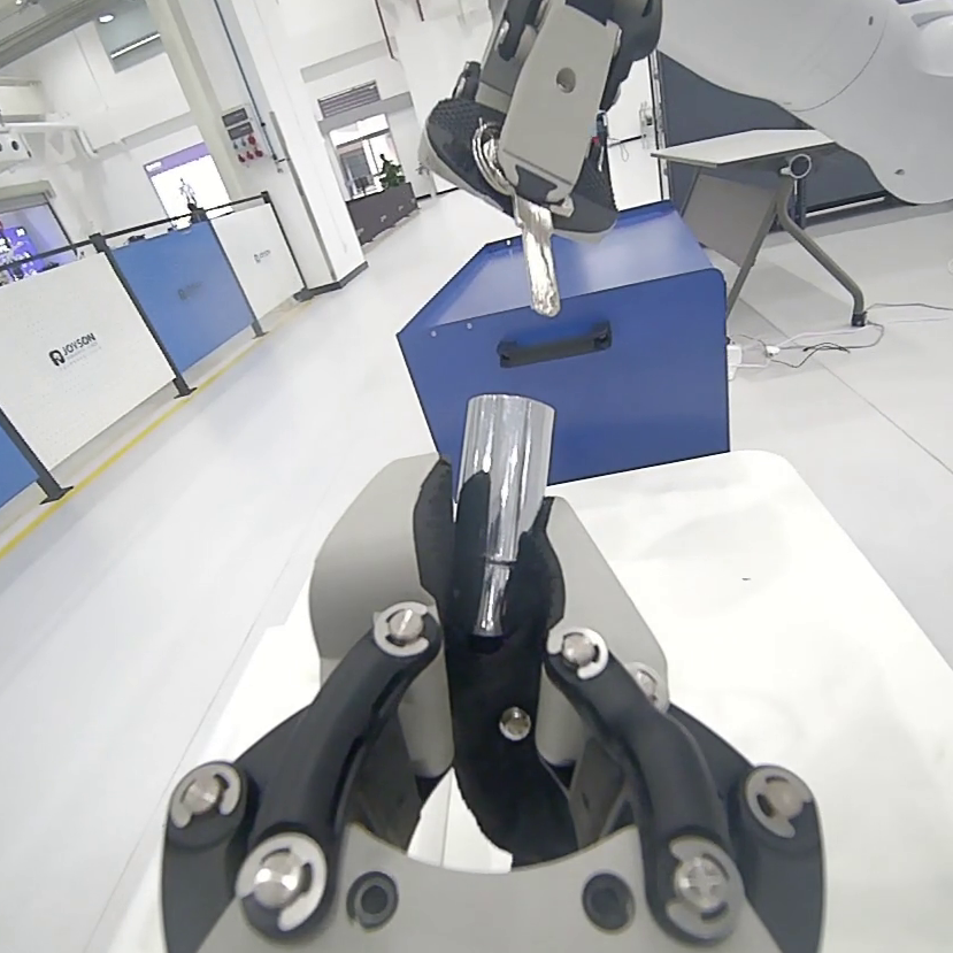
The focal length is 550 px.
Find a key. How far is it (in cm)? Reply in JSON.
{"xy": [540, 261], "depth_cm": 14.0}
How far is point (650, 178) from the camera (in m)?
4.70
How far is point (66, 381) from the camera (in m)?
3.19
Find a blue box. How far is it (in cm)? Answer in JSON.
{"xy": [576, 359], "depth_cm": 69.2}
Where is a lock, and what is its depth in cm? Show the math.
Location: (497, 505)
Endpoints: (486, 636), (512, 396)
Apparent size = √((512 − 486)² + (636 − 396)²) = 241 px
Physical size ≈ 5.2 cm
Depth = focal length × physical size / apparent size = 550 × 5.2 / 241 = 11.9 cm
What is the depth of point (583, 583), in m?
0.10
